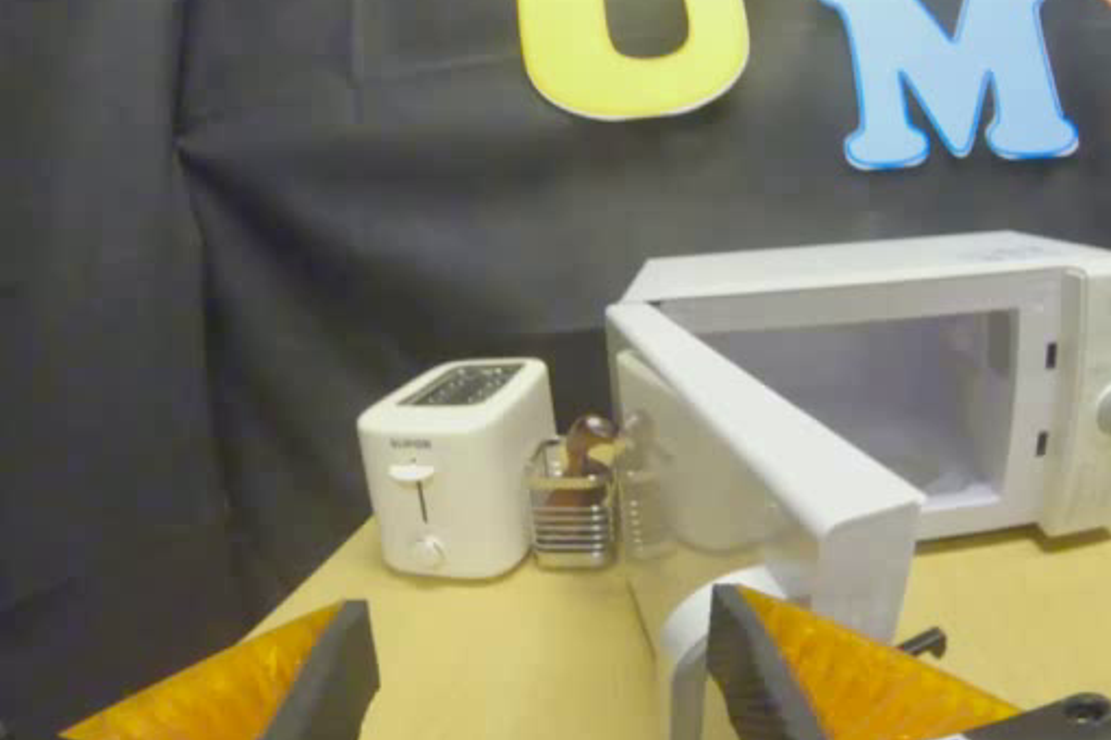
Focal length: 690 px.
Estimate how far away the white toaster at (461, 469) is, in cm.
61.6
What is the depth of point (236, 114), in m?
0.959
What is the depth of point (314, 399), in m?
0.991
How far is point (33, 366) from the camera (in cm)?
65.4
